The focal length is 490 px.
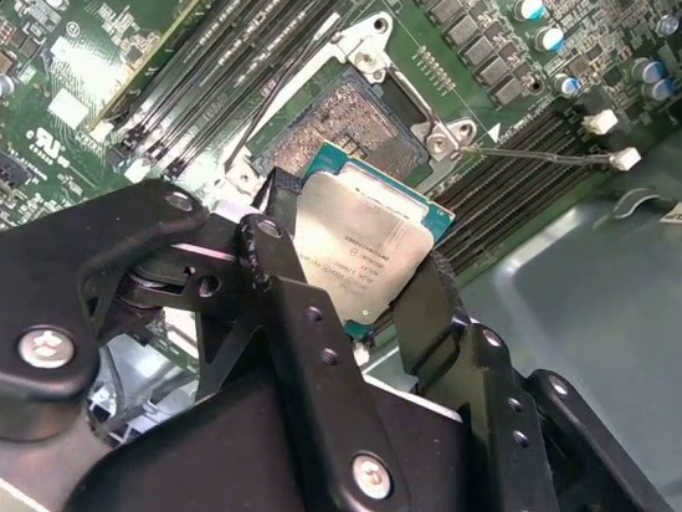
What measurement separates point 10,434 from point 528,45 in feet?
0.699

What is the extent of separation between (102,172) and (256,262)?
0.155m

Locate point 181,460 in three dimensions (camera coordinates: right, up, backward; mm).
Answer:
(-20, -25, -59)

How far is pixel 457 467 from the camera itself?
8.3cm

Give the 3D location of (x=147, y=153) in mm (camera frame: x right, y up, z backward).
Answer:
(-82, 43, -204)

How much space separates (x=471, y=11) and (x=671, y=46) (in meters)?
0.085

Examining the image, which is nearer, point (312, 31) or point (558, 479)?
point (558, 479)

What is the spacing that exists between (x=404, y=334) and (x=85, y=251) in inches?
3.69

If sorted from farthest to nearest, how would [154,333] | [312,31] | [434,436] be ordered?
[154,333]
[312,31]
[434,436]

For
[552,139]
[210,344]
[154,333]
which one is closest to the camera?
[210,344]

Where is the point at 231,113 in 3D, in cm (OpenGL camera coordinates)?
(-4.6, 6.0, -20.6)

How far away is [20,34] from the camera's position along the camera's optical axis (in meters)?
0.190

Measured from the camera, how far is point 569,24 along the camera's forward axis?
19.8 cm

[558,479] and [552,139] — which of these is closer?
[558,479]

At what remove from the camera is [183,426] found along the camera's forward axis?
0.064 m

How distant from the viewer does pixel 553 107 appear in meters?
0.212

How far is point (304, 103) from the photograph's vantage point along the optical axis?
0.206 meters

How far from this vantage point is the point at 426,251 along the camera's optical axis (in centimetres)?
15.2

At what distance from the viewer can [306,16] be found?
0.191m

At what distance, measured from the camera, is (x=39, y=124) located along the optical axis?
0.207m

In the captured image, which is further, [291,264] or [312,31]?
[312,31]
